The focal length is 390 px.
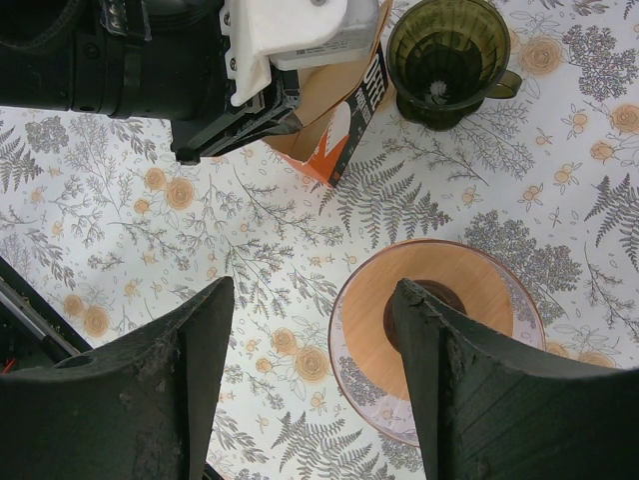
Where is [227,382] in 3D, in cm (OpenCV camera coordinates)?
(-10.8, 16.8, 46.6)

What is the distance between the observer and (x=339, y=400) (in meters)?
0.439

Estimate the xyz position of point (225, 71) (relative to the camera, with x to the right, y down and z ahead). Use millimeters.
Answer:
(-42, -78, 178)

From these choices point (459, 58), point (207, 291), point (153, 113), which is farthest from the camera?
point (459, 58)

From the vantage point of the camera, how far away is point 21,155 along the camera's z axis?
538 millimetres

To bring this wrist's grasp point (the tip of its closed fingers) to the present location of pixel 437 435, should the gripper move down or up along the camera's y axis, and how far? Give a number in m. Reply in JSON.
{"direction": "down", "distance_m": 0.031}

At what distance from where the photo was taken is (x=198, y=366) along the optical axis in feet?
0.346

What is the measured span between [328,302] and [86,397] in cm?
39.5

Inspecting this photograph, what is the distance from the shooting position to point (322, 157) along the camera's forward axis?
0.347 metres

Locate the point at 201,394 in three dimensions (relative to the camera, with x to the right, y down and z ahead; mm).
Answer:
(-32, 42, 108)

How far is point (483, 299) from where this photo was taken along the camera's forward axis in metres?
0.275

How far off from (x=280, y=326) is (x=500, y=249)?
25.7cm

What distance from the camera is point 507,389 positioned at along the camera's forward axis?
6.2 cm

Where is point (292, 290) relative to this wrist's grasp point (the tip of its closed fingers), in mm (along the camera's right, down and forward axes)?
(-28, 39, 304)

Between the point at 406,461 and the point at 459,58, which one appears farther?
the point at 406,461

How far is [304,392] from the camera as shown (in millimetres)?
447

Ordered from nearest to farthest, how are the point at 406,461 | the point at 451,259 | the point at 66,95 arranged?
the point at 66,95, the point at 451,259, the point at 406,461

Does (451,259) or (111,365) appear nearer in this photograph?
(111,365)

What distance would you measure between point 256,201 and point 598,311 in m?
0.382

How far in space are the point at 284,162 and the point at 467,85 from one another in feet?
0.695

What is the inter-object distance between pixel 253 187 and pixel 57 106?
0.303m

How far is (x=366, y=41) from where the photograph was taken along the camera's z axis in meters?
0.159

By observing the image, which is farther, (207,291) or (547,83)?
(547,83)

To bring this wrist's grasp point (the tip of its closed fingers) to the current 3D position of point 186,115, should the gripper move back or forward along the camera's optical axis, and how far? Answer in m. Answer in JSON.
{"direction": "forward", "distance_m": 0.051}

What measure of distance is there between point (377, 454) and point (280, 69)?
410 mm

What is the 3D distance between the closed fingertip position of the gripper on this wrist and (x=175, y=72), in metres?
0.118

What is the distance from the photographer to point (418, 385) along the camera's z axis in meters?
0.115
